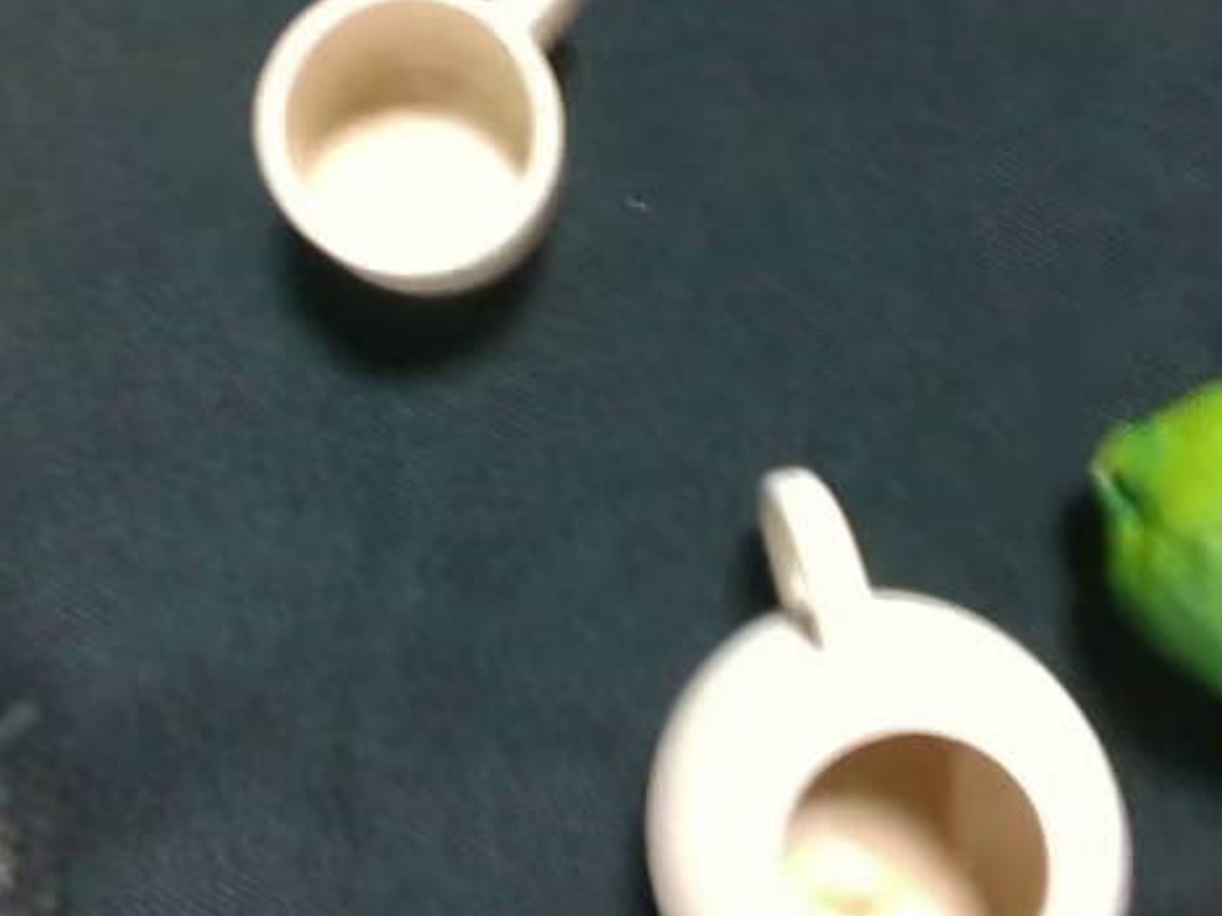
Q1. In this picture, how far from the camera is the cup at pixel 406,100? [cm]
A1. 32.3 centimetres

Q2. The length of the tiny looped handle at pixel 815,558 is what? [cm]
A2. 3.4 centimetres

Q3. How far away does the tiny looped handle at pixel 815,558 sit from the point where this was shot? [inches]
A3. 11.2 inches

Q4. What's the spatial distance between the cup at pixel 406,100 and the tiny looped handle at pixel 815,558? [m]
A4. 0.125 metres

